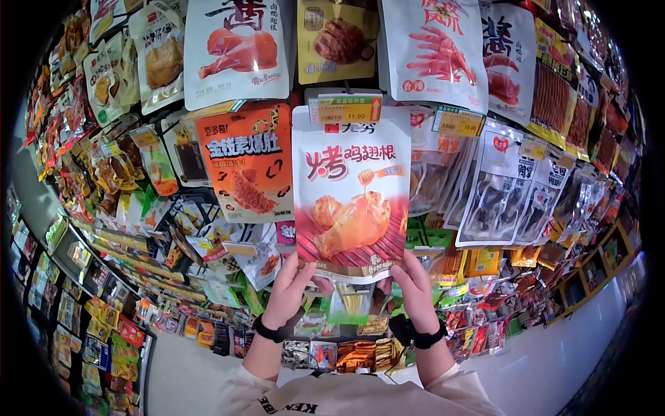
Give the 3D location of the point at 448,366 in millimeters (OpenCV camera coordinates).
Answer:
(218, 302, 261)

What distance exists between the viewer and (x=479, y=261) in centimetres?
60.1

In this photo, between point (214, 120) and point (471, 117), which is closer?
point (471, 117)

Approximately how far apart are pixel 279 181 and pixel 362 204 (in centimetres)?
19.7

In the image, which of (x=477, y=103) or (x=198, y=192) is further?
(x=198, y=192)

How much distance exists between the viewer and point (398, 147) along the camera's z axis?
283 mm

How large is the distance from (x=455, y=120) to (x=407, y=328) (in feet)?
1.12

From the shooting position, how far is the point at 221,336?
1016 millimetres

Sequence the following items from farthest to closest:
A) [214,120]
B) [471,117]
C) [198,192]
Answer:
[198,192] > [214,120] > [471,117]

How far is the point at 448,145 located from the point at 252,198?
0.41 meters

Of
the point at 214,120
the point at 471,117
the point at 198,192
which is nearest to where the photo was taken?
the point at 471,117

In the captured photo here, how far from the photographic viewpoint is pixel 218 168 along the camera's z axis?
1.177 ft

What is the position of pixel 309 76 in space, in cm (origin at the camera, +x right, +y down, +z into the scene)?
(-3.5, -20.0, 29.1)

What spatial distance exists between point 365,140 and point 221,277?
74.9 centimetres

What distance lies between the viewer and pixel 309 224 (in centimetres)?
29.1

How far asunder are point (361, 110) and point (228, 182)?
28.3cm

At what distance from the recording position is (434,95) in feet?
0.72

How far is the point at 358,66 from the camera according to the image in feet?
1.08

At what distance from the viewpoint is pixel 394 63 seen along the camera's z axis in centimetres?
22.9

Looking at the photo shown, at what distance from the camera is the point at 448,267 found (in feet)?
2.08

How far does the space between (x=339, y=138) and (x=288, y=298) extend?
0.23 metres

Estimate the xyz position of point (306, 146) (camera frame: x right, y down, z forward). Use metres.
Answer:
(-0.035, -0.079, 0.286)
